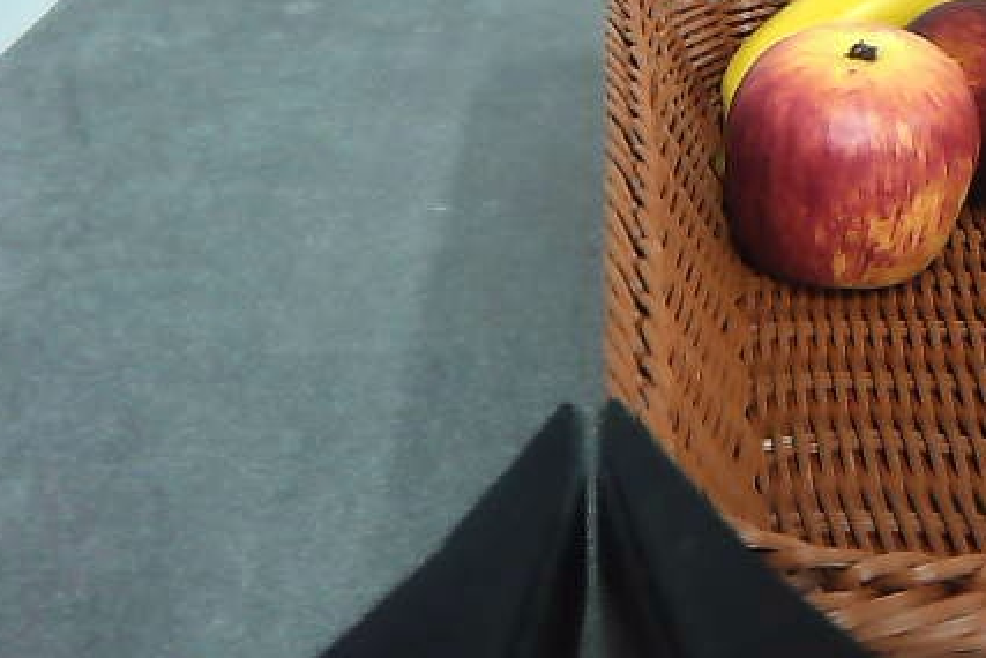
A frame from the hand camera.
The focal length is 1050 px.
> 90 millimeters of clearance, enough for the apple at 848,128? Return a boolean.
True
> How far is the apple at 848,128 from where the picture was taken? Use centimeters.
27.2
